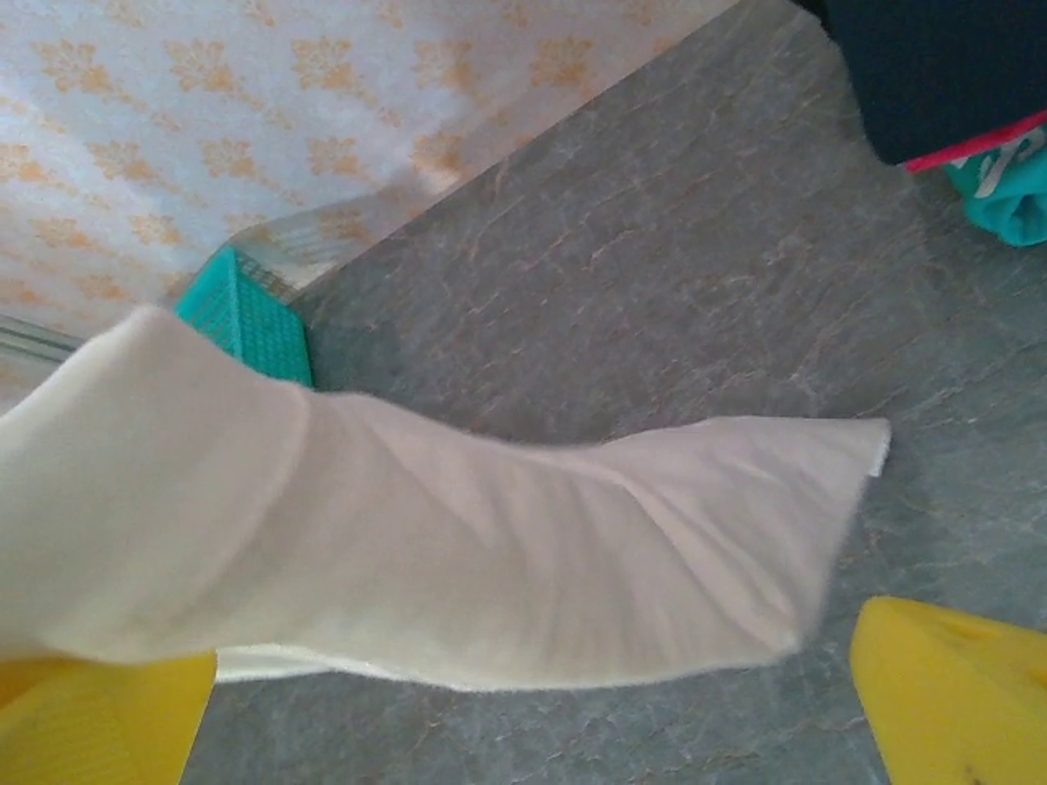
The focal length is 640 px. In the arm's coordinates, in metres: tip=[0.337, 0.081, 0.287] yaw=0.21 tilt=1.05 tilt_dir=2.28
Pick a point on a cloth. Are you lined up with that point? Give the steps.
Cloth: at (1002, 183)
Spot straight below the gripper: (917, 652)
Offset right in the picture ≈ 0.082 m
Offset up in the picture ≈ 0.183 m
Picture right, in the arm's axes = (cos(yaw), sin(yaw)) = (cos(0.21), sin(0.21)) = (0.978, 0.208)
Picture up, in the arm's axes = (-sin(yaw), cos(yaw)) = (-0.208, 0.978)
Move = offset right × picture right + offset up × picture up = 0.082 × (0.978, 0.208) + 0.183 × (-0.208, 0.978) = (0.042, 0.196) m
Goal = tip + move = (0.337, 0.081) + (0.042, 0.196) = (0.379, 0.277) m
Distance to move = √(0.042² + 0.196²) = 0.200 m
Lined up (within 0.02 m)? 0.200 ≥ 0.02, so no
